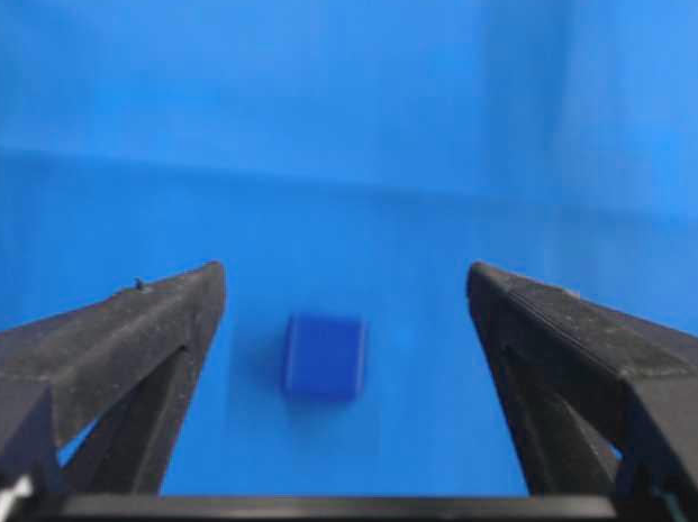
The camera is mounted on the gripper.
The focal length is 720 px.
[request] Which is farther away in this picture, the spot at column 378, row 111 or the block seen at column 324, row 356?
[reply] The spot at column 378, row 111.
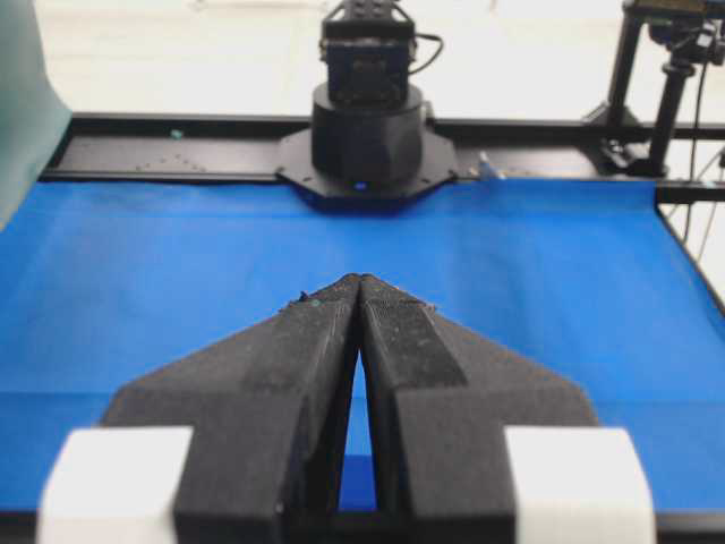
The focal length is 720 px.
[request] Which is farther away in this picture, the spot at column 188, row 26 or the spot at column 338, row 39?
[reply] The spot at column 188, row 26.
